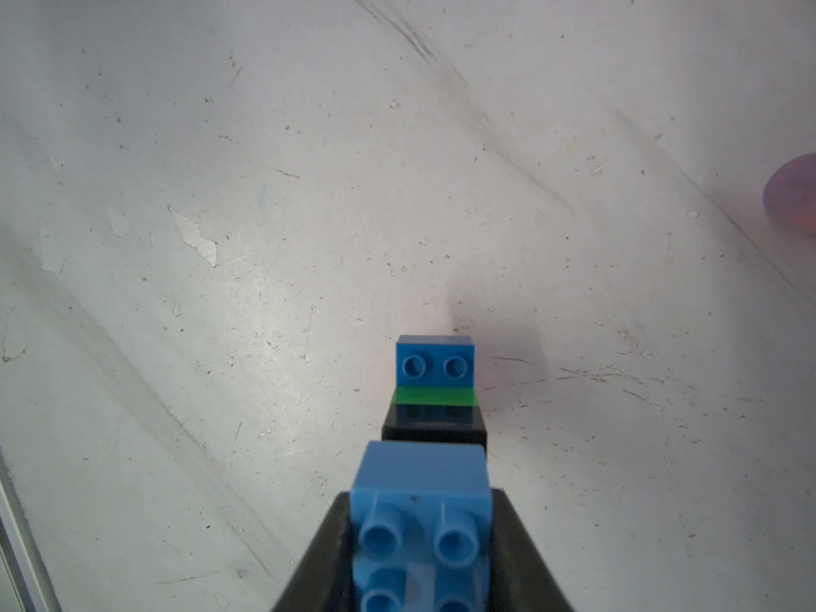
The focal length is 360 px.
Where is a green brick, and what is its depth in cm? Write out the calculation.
Location: (452, 397)
Opposite edges: (393, 394), (476, 397)
Size in pixels = √((476 − 393)² + (397 − 394)²) = 83 px
True size ≈ 3.1 cm
Distance from the camera = focal length × true size ÷ size in pixels = 360 × 3.1 ÷ 83 = 13.4 cm
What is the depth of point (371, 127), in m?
0.191
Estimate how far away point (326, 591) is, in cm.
6.1
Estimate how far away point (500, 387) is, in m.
0.200
